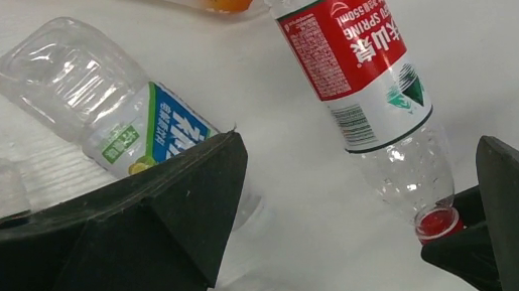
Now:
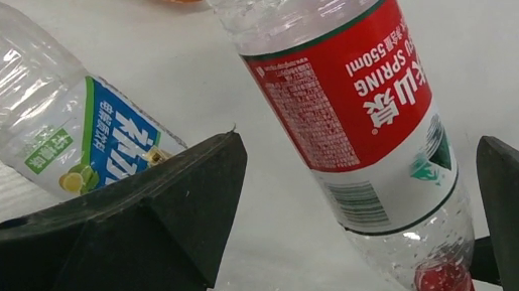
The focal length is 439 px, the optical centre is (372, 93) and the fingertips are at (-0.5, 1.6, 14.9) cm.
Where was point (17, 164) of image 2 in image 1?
[96, 155]
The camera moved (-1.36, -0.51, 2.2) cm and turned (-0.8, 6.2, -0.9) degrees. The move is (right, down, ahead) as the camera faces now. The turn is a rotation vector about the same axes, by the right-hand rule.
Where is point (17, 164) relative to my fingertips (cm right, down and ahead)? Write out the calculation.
Match in image 1: (96, 155)
Lens distortion: small
With the camera's turn undone = (96, 155) rotated by (0.8, -6.2, 0.9) degrees = (24, 148)
Shift in y = 148 − 164 = -16 px
Pixels from centre = 148 − 93 = 55 px
Depth = (focal length × move down − pixels from centre × move ahead) ÷ shift = (439 × (-0.51) − 55 × 2.2) ÷ (-16) = (-223.89 − 121) ÷ (-16) = -344.89 ÷ (-16) = 21.6 cm
Right of the camera ≈ -17.7 cm
Down from the camera ≈ 3.6 cm
From the fingertips = (right, down, depth) − fingertips = (-17.7, 3.6, 21.6) − (-0.5, 1.6, 14.9) = (-17.2, 2.0, 6.7) cm
Would closing now pinch that exact spot? no
